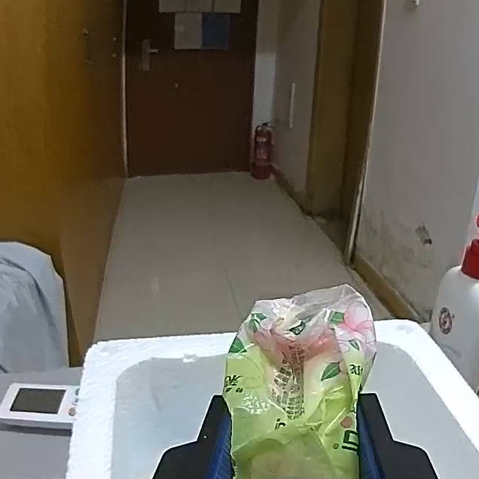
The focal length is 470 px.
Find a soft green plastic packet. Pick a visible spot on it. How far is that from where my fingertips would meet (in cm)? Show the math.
Where the fingertips would meet: pixel (291, 408), depth ≈ 13.1 cm
Soft green plastic packet: pixel (299, 360), depth ≈ 12.6 cm
Ahead = object depth − fingertip depth = 12.6 − 13.1 = -0.5 cm
Right of the fingertips ≈ 0.2 cm
Down from the fingertips ≈ -1.5 cm
Straight-line distance = √(ahead² + right² + down²) = √((-0.5)² + 0.2² + (-1.5)²) = 1.6 cm
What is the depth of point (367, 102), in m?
2.118
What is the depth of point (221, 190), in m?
3.392
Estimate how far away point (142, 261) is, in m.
2.313
